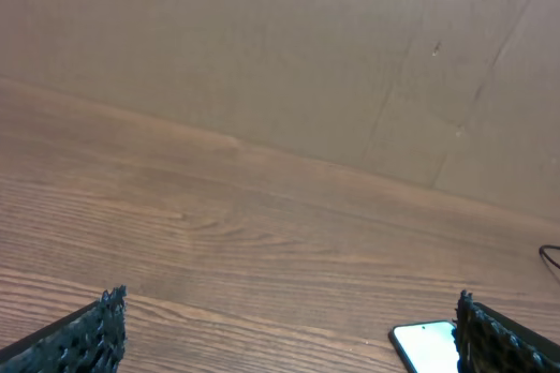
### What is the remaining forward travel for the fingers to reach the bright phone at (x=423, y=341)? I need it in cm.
16 cm

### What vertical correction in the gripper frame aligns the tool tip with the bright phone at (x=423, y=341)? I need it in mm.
190 mm down

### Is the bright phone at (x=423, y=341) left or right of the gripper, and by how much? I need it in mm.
119 mm right

